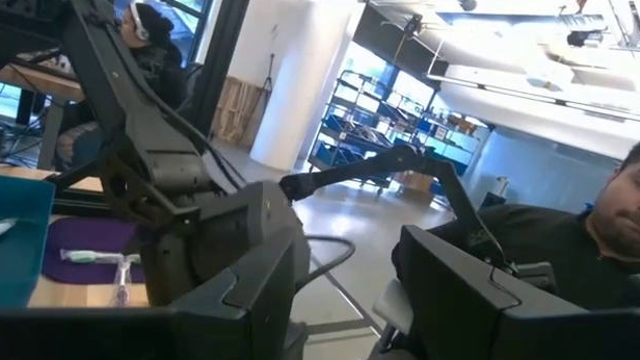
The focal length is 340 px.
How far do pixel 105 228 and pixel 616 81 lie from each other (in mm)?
5332

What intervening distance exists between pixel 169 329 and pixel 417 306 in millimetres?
73

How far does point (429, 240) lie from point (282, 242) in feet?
0.131

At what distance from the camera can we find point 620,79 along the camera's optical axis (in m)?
3.917

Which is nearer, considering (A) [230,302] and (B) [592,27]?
(A) [230,302]

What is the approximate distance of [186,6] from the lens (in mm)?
3983

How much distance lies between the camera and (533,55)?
4350 mm

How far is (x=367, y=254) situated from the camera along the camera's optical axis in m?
3.274

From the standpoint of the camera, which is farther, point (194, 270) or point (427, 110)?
point (427, 110)

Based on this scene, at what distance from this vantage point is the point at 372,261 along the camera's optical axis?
3152 millimetres

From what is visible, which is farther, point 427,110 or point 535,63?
point 427,110

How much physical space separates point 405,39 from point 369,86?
0.938 metres

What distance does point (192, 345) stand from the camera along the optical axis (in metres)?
0.037

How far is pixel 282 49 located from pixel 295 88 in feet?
2.000

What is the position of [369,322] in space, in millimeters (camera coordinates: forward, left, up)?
(2193, -324, -930)

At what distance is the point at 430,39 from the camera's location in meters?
5.181

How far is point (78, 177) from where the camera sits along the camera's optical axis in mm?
564

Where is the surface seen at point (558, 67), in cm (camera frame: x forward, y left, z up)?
(428.9, -309.0, 146.0)

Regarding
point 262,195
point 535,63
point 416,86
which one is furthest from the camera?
point 416,86

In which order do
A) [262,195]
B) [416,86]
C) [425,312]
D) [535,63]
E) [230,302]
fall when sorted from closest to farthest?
[230,302]
[425,312]
[262,195]
[535,63]
[416,86]

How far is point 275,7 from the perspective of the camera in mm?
4416

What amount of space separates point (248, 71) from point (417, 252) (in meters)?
4.850

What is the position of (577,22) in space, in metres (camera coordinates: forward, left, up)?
(3.035, -2.359, 1.444)
